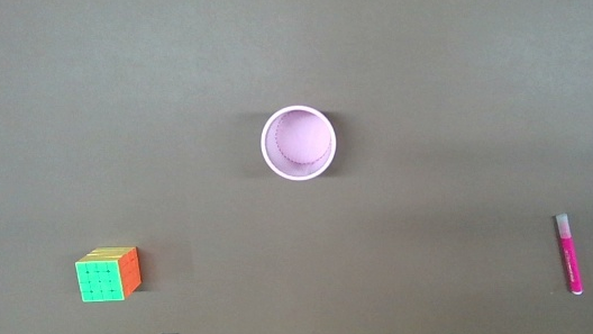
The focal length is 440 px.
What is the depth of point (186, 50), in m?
0.59
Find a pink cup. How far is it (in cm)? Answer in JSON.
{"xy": [297, 136], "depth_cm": 60.9}
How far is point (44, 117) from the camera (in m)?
0.60
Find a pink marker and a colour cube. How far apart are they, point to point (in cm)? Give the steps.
Pink marker: pixel (564, 229), depth ≈ 64.7 cm
Colour cube: pixel (107, 272), depth ≈ 59.9 cm
Offset across the image ≈ 66.0 cm
Depth offset = 64.7 - 59.9 = 4.8 cm
Total distance = √(offset across the image² + depth offset²) = √(66.0² + 4.8²) = 66.2 cm
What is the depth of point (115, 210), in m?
0.64
